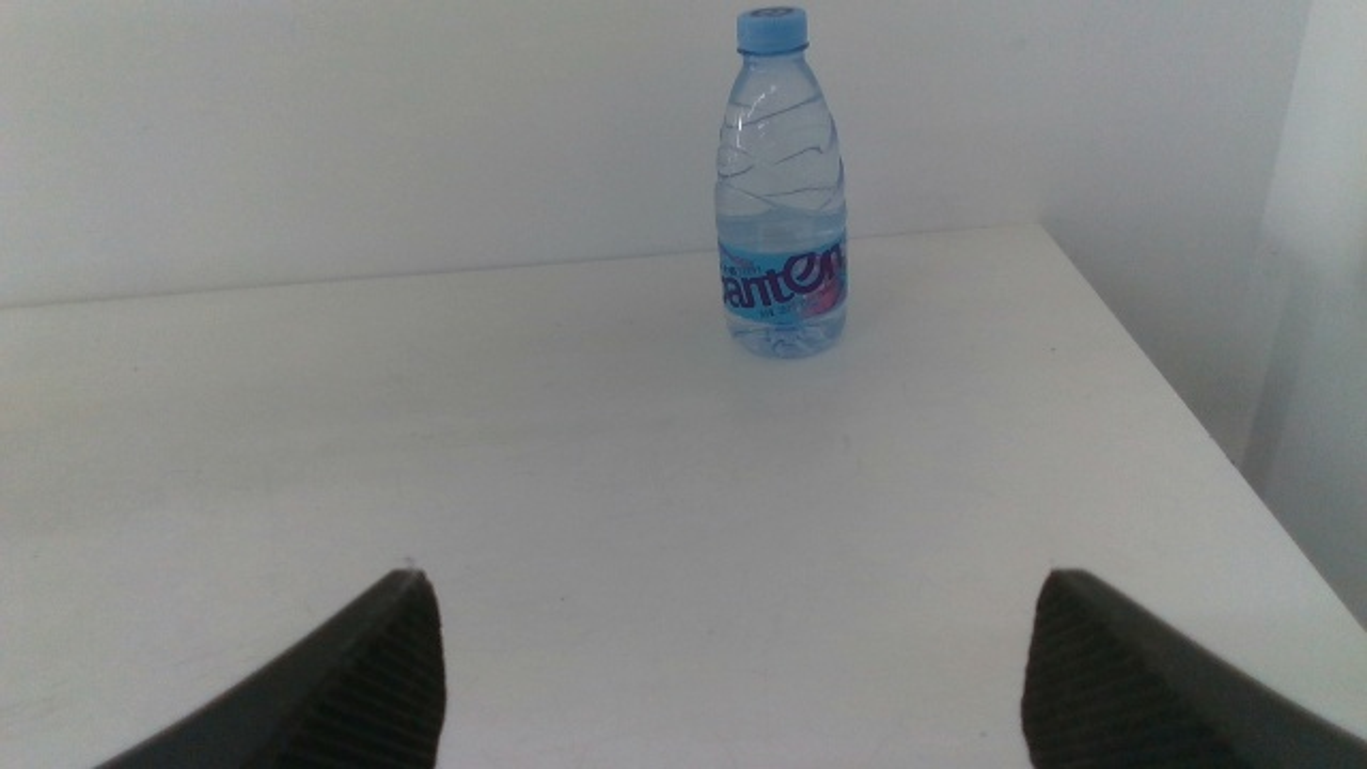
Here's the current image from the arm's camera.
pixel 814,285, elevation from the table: 4.3 cm
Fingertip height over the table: 15.9 cm
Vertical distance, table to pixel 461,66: 12.9 cm
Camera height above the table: 24.6 cm
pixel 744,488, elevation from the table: 0.0 cm
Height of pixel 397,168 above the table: 7.0 cm
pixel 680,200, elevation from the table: 3.5 cm
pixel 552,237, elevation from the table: 1.6 cm
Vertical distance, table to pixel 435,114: 10.2 cm
